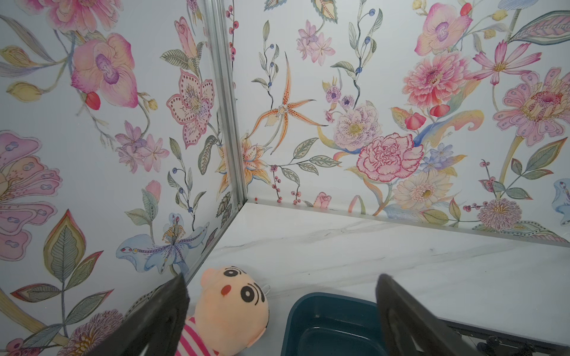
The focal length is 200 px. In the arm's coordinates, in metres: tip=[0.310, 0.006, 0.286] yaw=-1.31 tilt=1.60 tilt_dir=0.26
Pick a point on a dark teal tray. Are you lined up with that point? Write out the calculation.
Dark teal tray: at (333, 324)
Where the gripper would land if lowered straight down: below the picture
Error right in the picture ~ 0.082 m
Error up in the picture ~ 0.131 m
Picture right, in the arm's axes = (cos(yaw), sin(yaw)) = (cos(-1.31), sin(-1.31)) = (0.258, -0.966)
Picture up, in the arm's axes = (-sin(yaw), cos(yaw)) = (0.966, 0.258)
Move = error right * picture right + error up * picture up = 0.082 * (0.258, -0.966) + 0.131 * (0.966, 0.258) = (0.148, -0.045) m
New position = tip + move = (0.310, 0.006) + (0.148, -0.045) = (0.458, -0.039) m
Distance to move = sqrt(0.148**2 + (-0.045)**2) = 0.155 m
Lined up (within 0.02 m)? 0.155 >= 0.02, so no
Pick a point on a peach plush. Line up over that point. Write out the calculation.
Peach plush: at (228, 322)
Where the gripper would land if lowered straight down: below the picture
Error right in the picture ~ -0.074 m
Error up in the picture ~ 0.104 m
Picture right, in the arm's axes = (cos(yaw), sin(yaw)) = (cos(-1.31), sin(-1.31)) = (0.258, -0.966)
Picture up, in the arm's axes = (-sin(yaw), cos(yaw)) = (0.966, 0.258)
Move = error right * picture right + error up * picture up = -0.074 * (0.258, -0.966) + 0.104 * (0.966, 0.258) = (0.081, 0.098) m
New position = tip + move = (0.310, 0.006) + (0.081, 0.098) = (0.391, 0.104) m
Distance to move = sqrt(0.081**2 + 0.098**2) = 0.127 m
Already lined up (within 0.02 m)? 0.127 >= 0.02, so no
